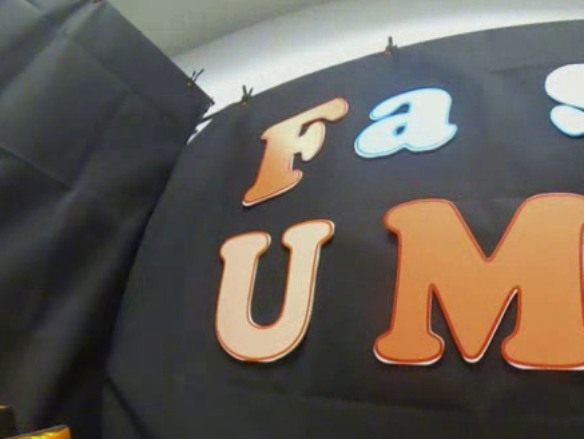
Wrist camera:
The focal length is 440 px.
What's farther from the viewpoint: the spot at (504, 387) or the spot at (341, 351)?

the spot at (341, 351)

Using depth, how far is the spot at (341, 351) from the spot at (243, 40)?

2.119 m

What's the camera depth reading for the spot at (491, 220)?

0.671 m

I'd like the distance from the camera to the spot at (495, 212).

0.674 m

If you stretched a string from the spot at (190, 79) straight to the spot at (495, 212), how long would it be?

1.740 m

